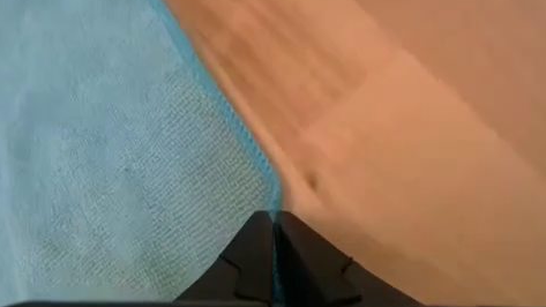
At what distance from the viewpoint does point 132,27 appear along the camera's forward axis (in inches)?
6.35

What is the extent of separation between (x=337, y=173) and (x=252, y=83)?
0.044m

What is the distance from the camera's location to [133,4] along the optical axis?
16.4 cm

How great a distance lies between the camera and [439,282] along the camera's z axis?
0.098 m

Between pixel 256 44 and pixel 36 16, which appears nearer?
pixel 256 44

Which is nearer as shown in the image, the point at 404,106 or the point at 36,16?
the point at 404,106

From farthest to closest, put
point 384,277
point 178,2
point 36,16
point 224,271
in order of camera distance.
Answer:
1. point 36,16
2. point 178,2
3. point 384,277
4. point 224,271

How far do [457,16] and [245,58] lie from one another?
6.7 centimetres

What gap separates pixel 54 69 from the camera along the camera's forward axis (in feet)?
0.597

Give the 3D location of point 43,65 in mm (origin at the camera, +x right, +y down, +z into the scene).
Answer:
(-121, -47, 187)

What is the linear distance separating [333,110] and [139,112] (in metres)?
0.081

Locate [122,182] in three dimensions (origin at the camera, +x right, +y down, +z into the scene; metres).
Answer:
(-0.062, 0.012, 0.149)

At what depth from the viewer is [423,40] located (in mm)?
112

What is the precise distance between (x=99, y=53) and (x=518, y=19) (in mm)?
158

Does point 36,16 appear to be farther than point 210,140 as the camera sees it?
Yes

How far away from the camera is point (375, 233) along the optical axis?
0.107 metres

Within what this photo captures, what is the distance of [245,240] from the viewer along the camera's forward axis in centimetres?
8.2

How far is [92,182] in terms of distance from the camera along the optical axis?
0.515 feet

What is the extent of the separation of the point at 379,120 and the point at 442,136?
1.7 cm

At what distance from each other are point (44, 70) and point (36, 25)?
3.1cm

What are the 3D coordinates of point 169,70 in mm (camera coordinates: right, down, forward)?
(-42, -33, 148)

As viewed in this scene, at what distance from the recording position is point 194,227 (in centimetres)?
13.0

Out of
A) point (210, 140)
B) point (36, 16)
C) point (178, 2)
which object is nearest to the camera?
point (210, 140)
